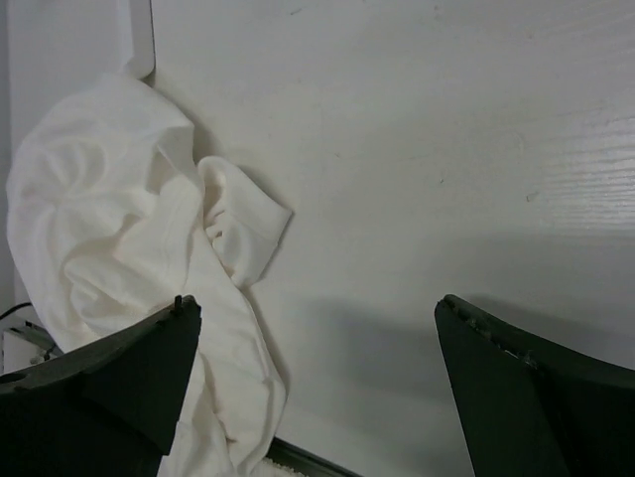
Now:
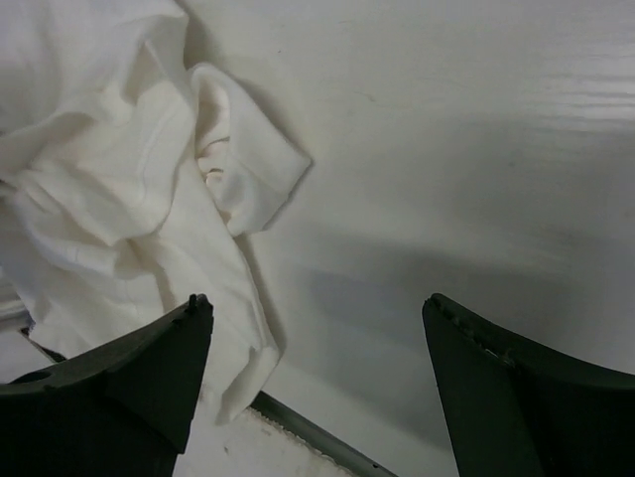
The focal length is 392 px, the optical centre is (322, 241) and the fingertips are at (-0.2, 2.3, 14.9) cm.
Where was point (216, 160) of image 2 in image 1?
[219, 224]
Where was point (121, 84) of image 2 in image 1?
[145, 182]
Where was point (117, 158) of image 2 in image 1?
[146, 240]
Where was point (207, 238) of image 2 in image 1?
[216, 290]
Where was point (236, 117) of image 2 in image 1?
[231, 186]
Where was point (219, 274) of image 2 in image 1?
[227, 319]
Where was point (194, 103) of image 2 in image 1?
[201, 186]
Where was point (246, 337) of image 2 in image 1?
[251, 369]
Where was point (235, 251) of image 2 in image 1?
[240, 298]
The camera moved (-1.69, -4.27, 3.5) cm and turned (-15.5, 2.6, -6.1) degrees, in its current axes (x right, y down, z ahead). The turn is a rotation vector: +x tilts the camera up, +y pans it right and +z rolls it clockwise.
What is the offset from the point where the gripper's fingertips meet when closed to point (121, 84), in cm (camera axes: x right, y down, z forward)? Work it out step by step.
In image 1: (145, 182)
Lens distortion: small
Corrected for the turn = (145, 182) rotated by (15.5, -2.6, 6.1) degrees = (120, 41)
Disparity in y = 41 - 84 = -43 px
Pixels from centre = 41 - 241 = -200 px
Depth = (focal length * move down - pixels from centre * move ahead) / disparity = (392 * (-4.27) - (-200) * 3.5) / (-43) = (-1673.84 - (-700)) / (-43) = -973.84 / (-43) = 22.6 cm
Right of the camera = (x - centre x) * depth / focal length = (121 - 322) * 22.6 / 392 = -11.6 cm
Down from the camera = (y - centre y) * depth / focal length = (84 - 241) * 22.6 / 392 = -9.1 cm
From the fingertips = (right, down, depth) - fingertips = (-11.6, -9.1, 22.6) - (-0.2, 2.3, 14.9) = (-11.4, -11.4, 7.7) cm
If I closed now, would that point be between the fingertips? no
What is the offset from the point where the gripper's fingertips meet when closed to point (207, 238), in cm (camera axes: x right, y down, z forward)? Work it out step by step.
In image 1: (216, 290)
Lens distortion: small
Corrected for the turn = (216, 290) rotated by (15.5, -2.6, 6.1) degrees = (197, 171)
Disparity in y = 171 - 238 = -67 px
Pixels from centre = 171 - 241 = -70 px
Depth = (focal length * move down - pixels from centre * move ahead) / disparity = (392 * (-4.27) - (-70) * 3.5) / (-67) = (-1673.84 - (-245)) / (-67) = -1428.84 / (-67) = 21.3 cm
Right of the camera = (x - centre x) * depth / focal length = (207 - 322) * 21.3 / 392 = -6.2 cm
Down from the camera = (y - centre y) * depth / focal length = (238 - 241) * 21.3 / 392 = -0.2 cm
From the fingertips = (right, down, depth) - fingertips = (-6.2, -0.2, 21.3) - (-0.2, 2.3, 14.9) = (-6.0, -2.5, 6.4) cm
If I closed now, would that point be between the fingertips? no
